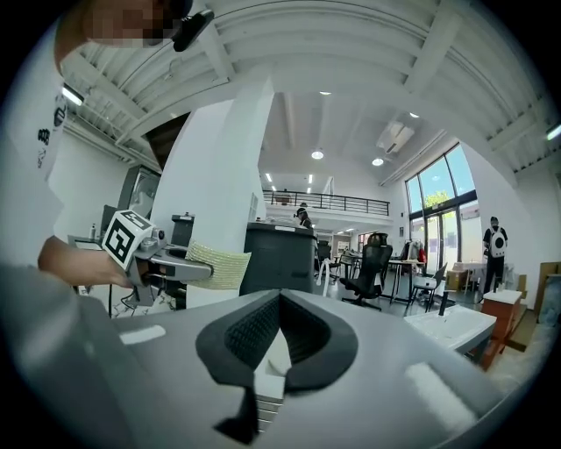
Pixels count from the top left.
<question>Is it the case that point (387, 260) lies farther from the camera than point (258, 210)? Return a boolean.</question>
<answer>False</answer>
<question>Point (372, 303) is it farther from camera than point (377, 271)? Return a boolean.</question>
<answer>True</answer>
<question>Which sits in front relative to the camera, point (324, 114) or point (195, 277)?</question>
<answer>point (195, 277)</answer>
